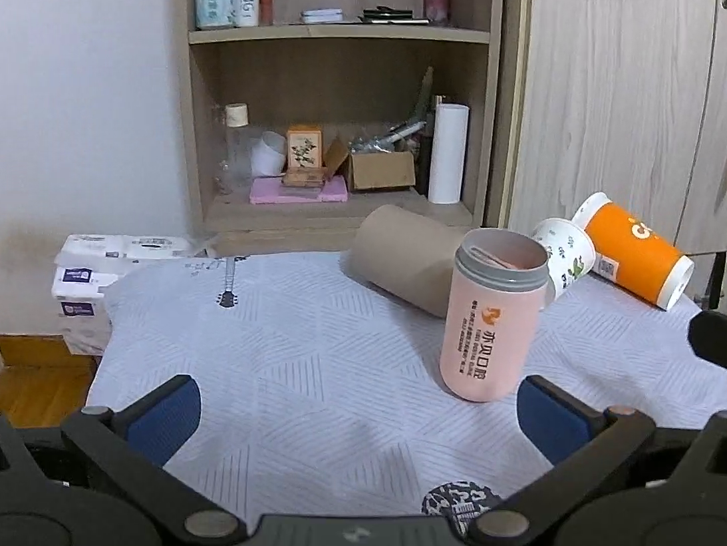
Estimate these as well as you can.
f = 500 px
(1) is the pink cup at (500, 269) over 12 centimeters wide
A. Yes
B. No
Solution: B
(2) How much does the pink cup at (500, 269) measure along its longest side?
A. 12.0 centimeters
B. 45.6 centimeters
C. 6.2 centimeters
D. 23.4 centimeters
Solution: A
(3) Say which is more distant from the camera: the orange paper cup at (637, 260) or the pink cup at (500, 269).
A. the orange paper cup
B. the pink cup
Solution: A
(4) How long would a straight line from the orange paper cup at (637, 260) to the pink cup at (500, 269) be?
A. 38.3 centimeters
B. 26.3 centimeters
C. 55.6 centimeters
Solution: B
